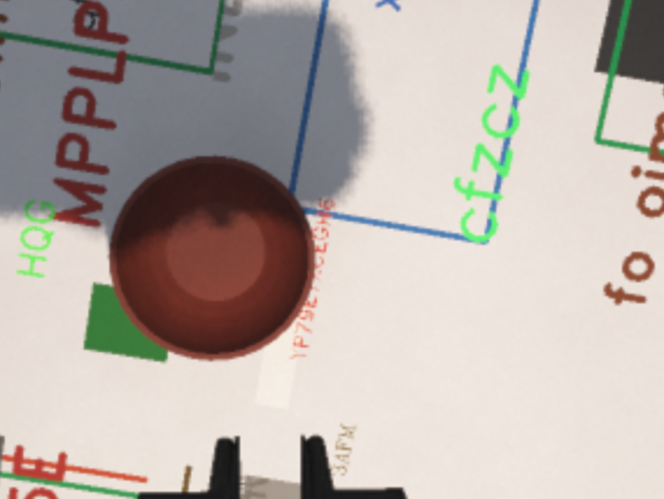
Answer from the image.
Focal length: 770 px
Need depth of the bowl at (213, 257) from the camera.
A: 5 inches B: 8 inches C: 14 inches
C

Compute the depth of the surface at (564, 374) in camera coordinates.
A: 15 inches B: 10 inches C: 24 inches D: 6 inches
A

Looking at this photo, what's the depth of the surface at (569, 465)?
A: 24 inches B: 10 inches C: 15 inches D: 6 inches
C

Please report the distance between the lens and the surface at (390, 250).
A: 15 inches B: 8 inches
A

